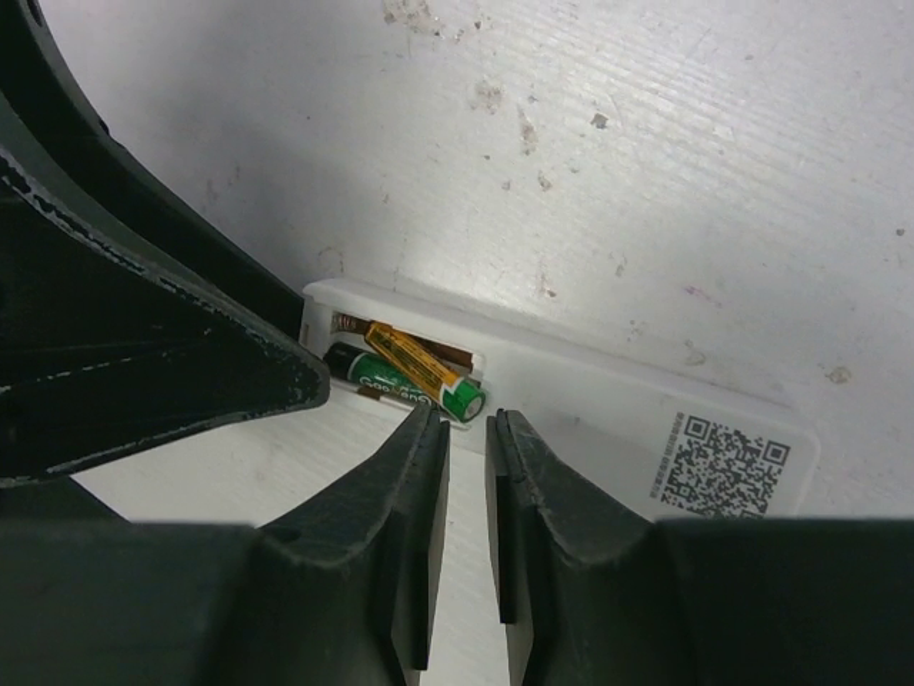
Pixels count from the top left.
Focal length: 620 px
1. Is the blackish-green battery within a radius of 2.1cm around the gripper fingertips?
No.
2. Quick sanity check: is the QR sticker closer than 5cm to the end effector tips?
No.
